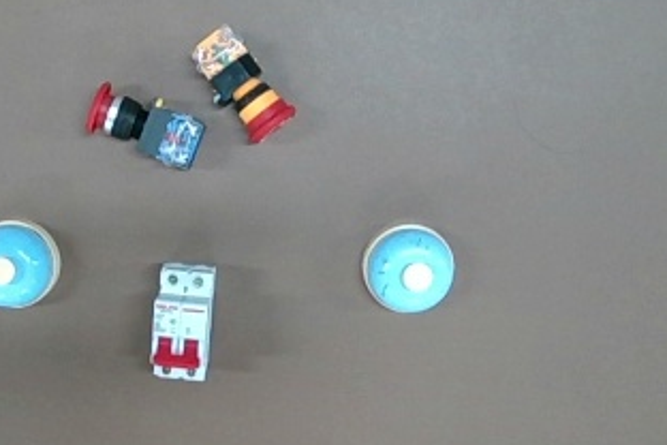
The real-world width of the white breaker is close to 0.038 meters.
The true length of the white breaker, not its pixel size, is 0.076 meters.
